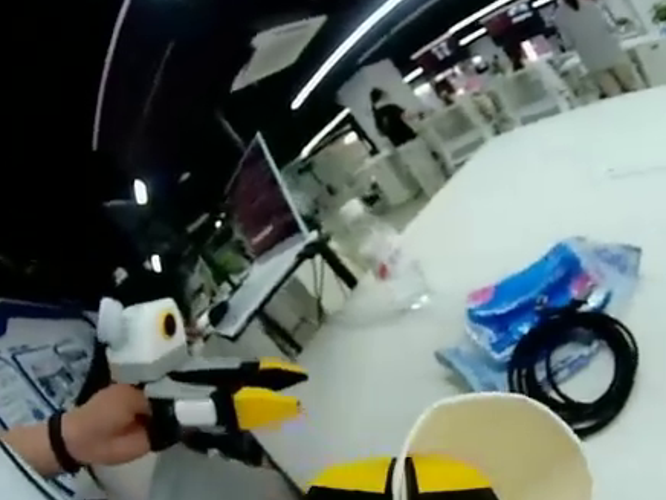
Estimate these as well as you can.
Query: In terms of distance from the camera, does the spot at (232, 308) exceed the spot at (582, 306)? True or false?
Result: true
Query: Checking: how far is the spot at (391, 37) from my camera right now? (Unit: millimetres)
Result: 3748 mm, roughly.
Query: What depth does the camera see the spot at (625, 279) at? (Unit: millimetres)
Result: Roughly 205 mm.
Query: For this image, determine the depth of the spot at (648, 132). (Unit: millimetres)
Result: I'd estimate 365 mm.
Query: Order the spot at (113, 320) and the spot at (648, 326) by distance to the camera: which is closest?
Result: The spot at (648, 326) is nearer.
